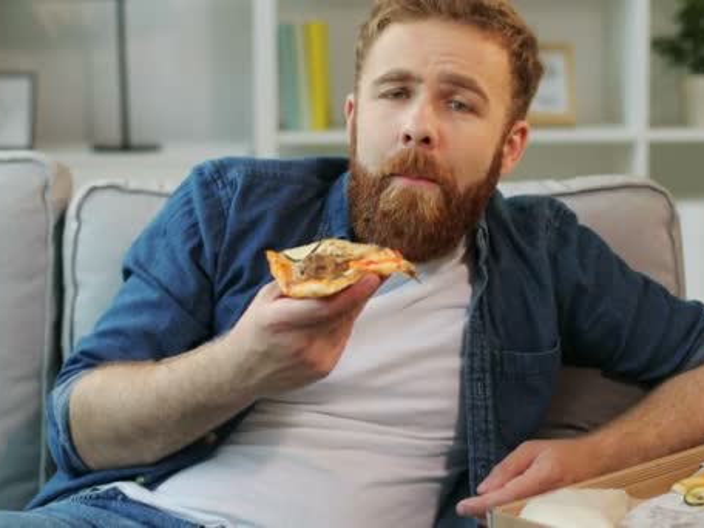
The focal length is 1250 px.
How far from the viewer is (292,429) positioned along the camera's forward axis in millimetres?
1383

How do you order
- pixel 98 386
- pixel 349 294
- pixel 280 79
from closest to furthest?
pixel 349 294
pixel 98 386
pixel 280 79

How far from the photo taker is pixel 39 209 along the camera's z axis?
1.61 m

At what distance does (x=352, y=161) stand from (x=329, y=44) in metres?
2.20

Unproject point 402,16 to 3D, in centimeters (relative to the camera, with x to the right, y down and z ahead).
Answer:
(6, -29, 146)

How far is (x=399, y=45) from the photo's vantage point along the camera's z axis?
1449mm

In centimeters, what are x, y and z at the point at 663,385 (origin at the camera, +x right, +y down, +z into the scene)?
(37, 15, 150)

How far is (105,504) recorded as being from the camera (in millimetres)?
1361

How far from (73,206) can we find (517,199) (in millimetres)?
576

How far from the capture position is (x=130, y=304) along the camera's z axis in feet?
4.52

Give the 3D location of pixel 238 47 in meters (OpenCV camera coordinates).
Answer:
(-0.32, -0.62, 3.57)

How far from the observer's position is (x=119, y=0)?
3.26 m

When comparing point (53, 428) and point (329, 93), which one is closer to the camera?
point (53, 428)

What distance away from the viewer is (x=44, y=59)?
11.6 ft

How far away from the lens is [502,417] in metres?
1.46

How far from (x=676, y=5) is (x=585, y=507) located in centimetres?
292

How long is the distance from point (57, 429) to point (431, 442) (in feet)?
1.36

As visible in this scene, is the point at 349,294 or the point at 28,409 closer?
the point at 349,294

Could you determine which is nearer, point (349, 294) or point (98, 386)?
point (349, 294)

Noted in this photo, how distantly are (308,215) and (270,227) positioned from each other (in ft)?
0.21

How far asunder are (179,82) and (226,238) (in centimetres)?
223

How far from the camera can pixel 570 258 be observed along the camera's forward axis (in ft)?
5.02

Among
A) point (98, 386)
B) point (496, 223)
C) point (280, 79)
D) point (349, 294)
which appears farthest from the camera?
point (280, 79)
